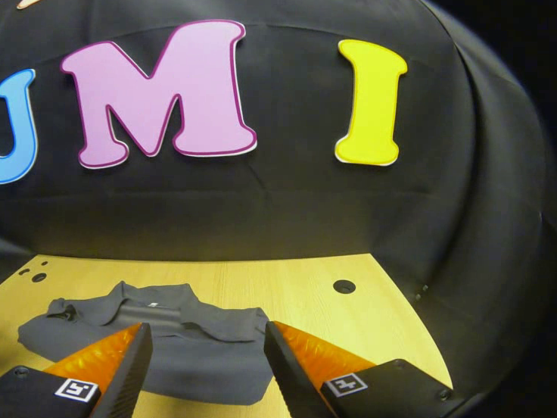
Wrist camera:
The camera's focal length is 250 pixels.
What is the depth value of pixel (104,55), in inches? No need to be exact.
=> 11 inches.
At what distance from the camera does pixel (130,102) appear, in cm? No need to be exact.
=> 33 centimeters.
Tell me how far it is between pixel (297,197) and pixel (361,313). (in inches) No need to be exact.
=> 12 inches.
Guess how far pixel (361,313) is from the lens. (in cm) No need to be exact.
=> 45 centimeters.
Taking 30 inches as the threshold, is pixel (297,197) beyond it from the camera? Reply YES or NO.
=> NO.
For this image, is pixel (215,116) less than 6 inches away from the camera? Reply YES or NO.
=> NO.
